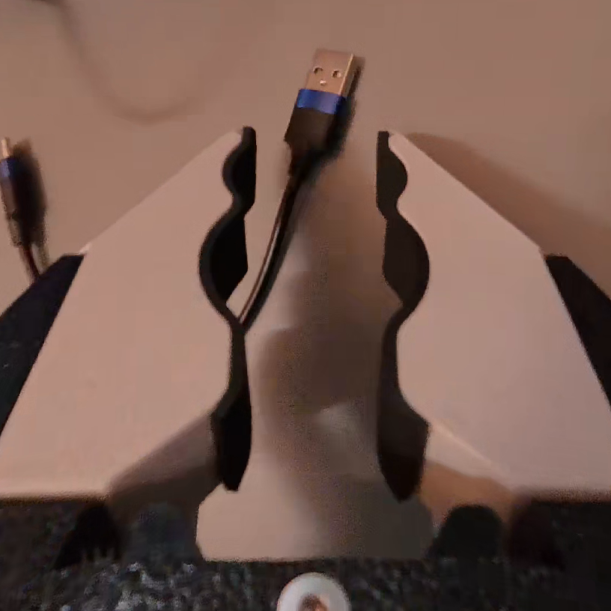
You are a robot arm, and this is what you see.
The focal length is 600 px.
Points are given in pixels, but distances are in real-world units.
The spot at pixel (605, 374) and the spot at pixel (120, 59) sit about 16cm from each other.
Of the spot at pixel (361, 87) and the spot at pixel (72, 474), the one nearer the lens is the spot at pixel (72, 474).
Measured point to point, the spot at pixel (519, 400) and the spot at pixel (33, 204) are 16cm apart.
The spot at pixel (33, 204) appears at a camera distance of 19cm.
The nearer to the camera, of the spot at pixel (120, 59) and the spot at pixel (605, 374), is the spot at pixel (605, 374).
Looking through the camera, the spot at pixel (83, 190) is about 18cm away.
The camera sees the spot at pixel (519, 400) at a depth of 8cm.
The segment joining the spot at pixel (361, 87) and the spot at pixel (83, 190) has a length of 9cm.
